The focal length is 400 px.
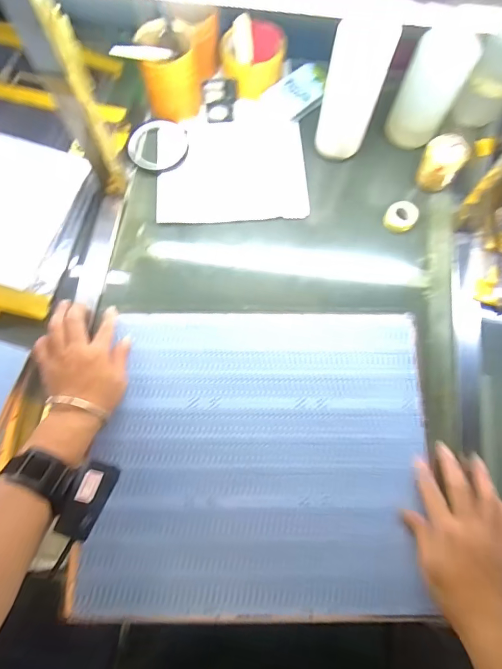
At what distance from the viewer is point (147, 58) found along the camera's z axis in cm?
53.5

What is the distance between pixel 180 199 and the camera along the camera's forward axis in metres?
0.583

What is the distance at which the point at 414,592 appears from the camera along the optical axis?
42.3 centimetres

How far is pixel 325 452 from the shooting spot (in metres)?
0.478

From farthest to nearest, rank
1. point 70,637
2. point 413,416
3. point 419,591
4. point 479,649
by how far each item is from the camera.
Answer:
1. point 70,637
2. point 413,416
3. point 419,591
4. point 479,649

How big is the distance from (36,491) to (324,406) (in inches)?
12.43

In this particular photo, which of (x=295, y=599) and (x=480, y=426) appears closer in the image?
(x=295, y=599)

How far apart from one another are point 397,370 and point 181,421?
27.4 centimetres

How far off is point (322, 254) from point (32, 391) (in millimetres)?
411

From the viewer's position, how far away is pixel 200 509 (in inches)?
18.07

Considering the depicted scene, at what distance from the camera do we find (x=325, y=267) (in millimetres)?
547

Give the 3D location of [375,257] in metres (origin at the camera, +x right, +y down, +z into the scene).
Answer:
(0.171, -0.107, 0.555)

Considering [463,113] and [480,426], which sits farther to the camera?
[463,113]

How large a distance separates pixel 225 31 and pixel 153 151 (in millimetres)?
206

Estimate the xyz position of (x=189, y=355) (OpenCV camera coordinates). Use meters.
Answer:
(-0.079, 0.027, 0.514)

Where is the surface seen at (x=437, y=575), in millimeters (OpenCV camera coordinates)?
(181, 234, 391)

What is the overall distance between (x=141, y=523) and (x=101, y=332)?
0.230m

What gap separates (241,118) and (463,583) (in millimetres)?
649

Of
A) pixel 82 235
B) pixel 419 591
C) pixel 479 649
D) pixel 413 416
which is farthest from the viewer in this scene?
pixel 82 235

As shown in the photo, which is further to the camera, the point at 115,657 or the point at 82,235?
the point at 115,657

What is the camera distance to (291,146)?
0.611m

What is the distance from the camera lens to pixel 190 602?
43.2 centimetres

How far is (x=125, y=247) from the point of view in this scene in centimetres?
56.3
